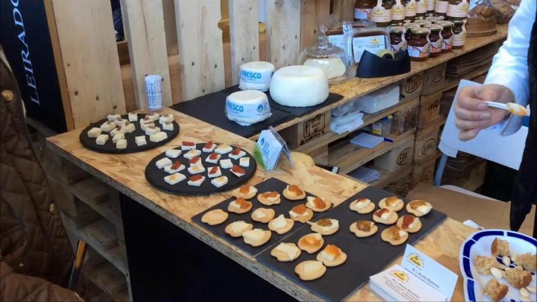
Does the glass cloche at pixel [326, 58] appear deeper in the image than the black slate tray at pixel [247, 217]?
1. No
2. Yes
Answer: 2
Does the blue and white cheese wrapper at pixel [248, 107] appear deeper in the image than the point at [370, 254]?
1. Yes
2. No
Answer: 1
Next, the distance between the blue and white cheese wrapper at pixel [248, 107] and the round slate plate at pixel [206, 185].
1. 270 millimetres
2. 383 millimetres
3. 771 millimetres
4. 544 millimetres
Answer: 2
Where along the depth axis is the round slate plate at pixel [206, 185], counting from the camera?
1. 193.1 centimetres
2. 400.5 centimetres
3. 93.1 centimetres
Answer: 1
